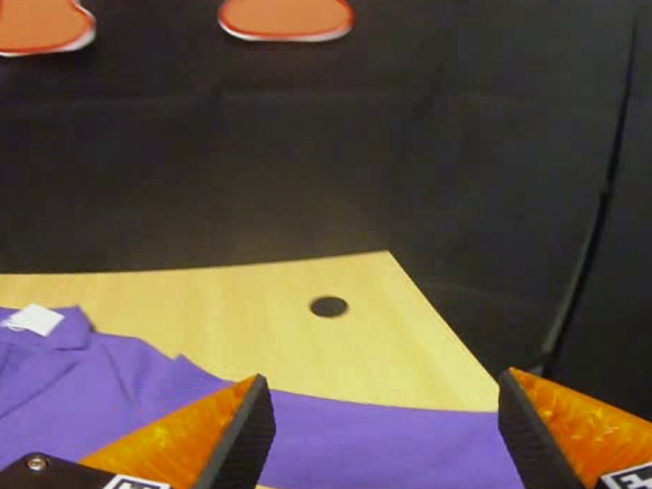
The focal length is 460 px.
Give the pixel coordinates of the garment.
column 30, row 392
